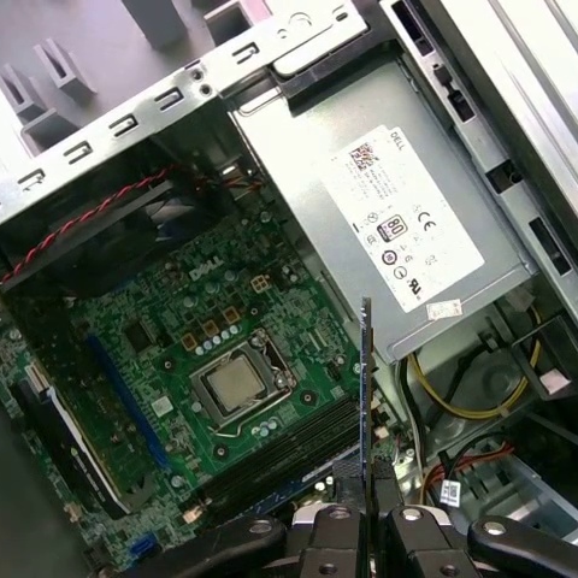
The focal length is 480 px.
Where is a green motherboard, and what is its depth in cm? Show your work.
Pixel: (213, 360)
Endpoints: (30, 445), (338, 315)
Apparent span = sqrt((338 - 30)^2 + (445 - 315)^2) = 334 px
True span ≈ 24.6 cm
Distance from the camera = focal length * true span / apparent span = 480 * 24.6 / 334 = 35.4 cm
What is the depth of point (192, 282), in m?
0.352
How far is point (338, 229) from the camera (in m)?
0.213
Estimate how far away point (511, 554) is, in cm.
9.6
